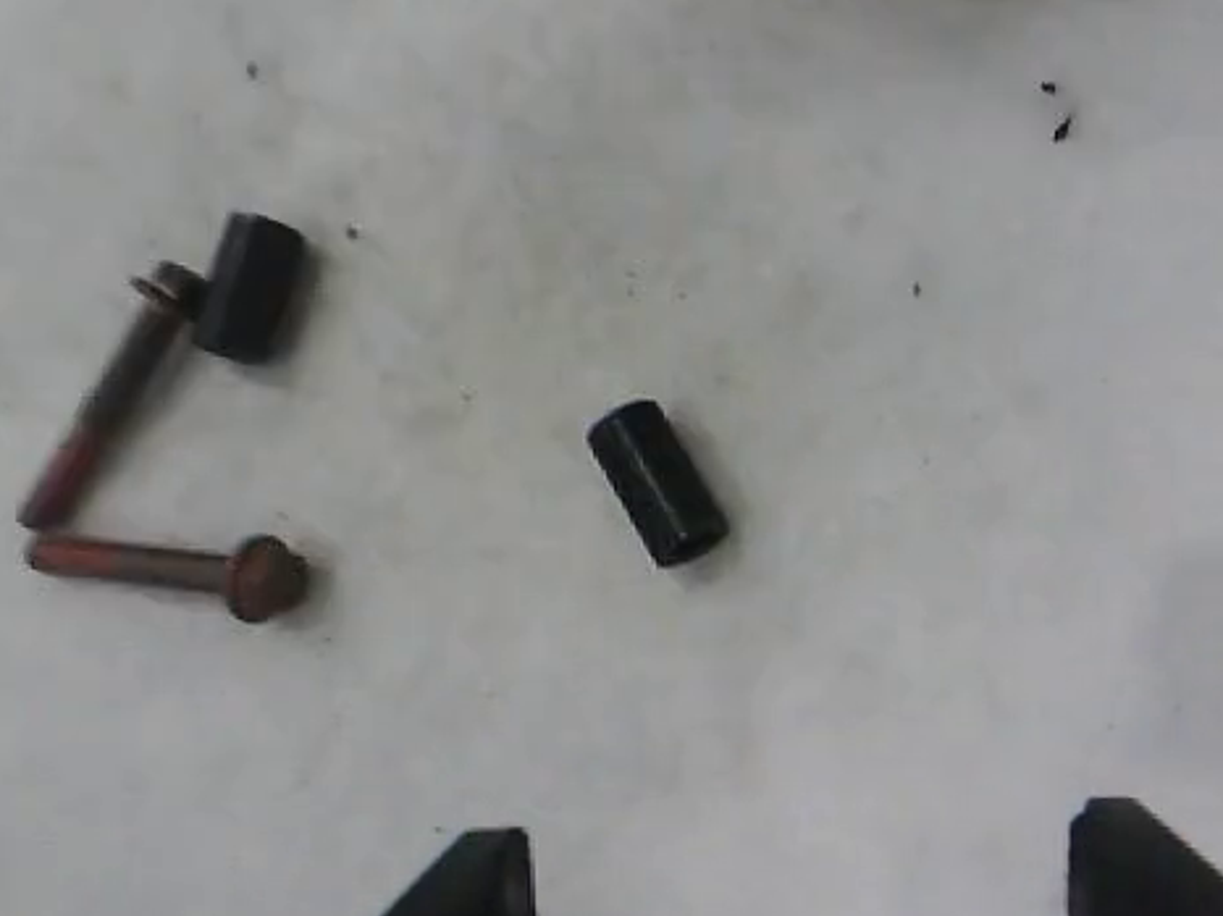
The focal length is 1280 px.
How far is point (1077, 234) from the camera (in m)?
0.256
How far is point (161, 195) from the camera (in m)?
0.299
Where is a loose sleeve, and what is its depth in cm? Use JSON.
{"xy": [660, 486], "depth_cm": 25.3}
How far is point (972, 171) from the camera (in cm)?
26.2
